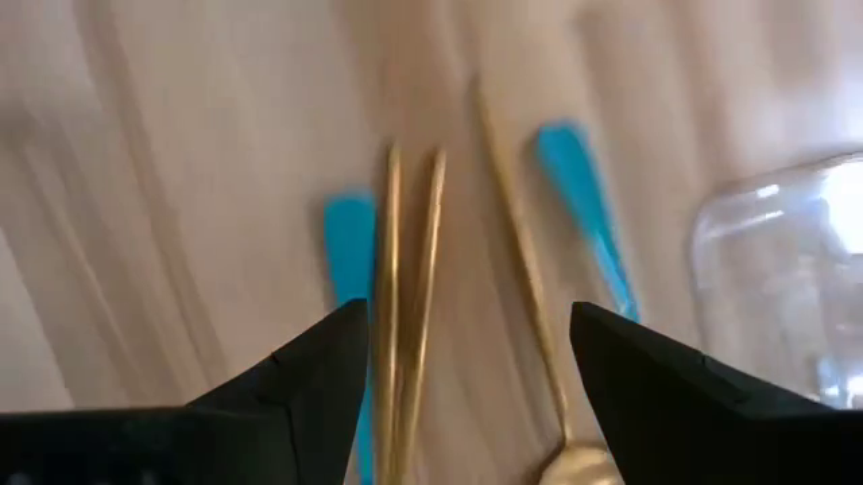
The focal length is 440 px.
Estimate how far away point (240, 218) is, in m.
0.162
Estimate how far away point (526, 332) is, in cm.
18.3
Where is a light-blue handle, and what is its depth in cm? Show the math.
Location: (561, 146)
Edge pixels: (553, 124), (609, 291)
Apparent size = sqrt((609 - 553)^2 + (291 - 124)^2) = 176 px
Physical size: about 7.5 cm
Depth = focal length * physical size / apparent size = 440 * 7.5 / 176 = 18.8 cm
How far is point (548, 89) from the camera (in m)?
0.178
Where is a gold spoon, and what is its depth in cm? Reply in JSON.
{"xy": [583, 465], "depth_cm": 18.9}
